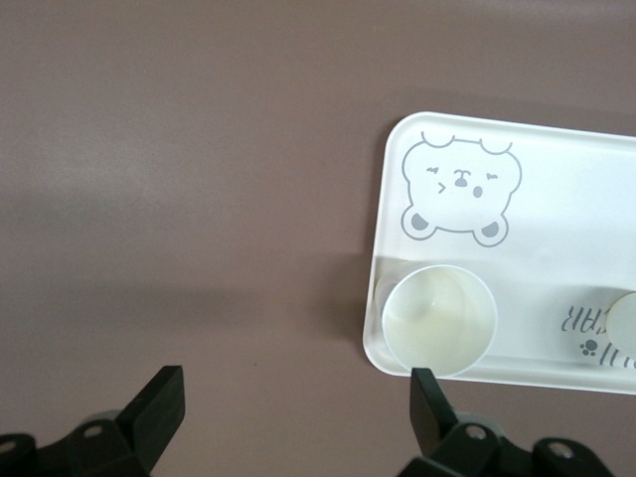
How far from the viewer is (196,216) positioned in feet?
1.05

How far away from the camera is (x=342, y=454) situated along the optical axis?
0.35 meters

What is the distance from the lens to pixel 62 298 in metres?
0.33

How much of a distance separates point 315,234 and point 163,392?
20.8 cm

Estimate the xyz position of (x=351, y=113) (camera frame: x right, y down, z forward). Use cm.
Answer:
(2.5, -10.6, 31.7)

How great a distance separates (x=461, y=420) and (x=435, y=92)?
0.28 m

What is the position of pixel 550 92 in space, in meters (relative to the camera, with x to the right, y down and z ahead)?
(0.192, -0.126, 0.320)

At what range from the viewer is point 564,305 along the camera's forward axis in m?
0.34

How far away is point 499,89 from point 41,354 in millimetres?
450

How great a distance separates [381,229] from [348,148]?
0.237 feet

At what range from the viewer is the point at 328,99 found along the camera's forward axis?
0.32m

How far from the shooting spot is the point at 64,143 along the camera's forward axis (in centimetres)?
31.2

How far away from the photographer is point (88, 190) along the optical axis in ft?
1.04

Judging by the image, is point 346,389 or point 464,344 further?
point 346,389

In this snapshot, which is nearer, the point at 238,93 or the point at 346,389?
the point at 238,93

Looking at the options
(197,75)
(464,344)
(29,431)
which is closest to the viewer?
(464,344)

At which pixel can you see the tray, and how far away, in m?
[556,190], 0.327 m

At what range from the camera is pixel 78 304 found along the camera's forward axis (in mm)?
326

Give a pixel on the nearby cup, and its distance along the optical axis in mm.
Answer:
[437,320], 326 mm
